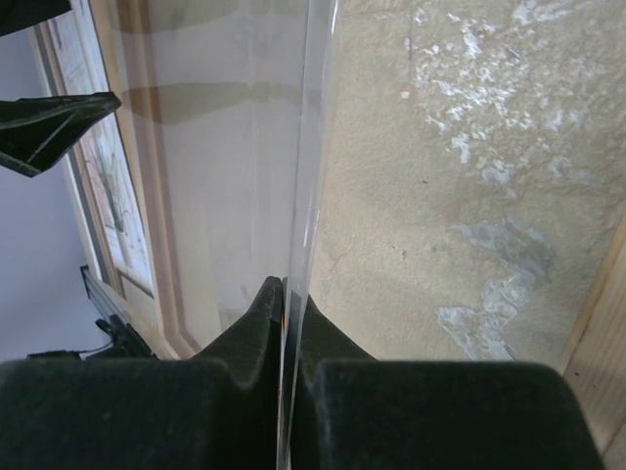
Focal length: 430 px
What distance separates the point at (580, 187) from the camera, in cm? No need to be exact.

approximately 12 cm

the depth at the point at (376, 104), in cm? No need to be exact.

approximately 16 cm

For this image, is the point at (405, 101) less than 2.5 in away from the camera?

no

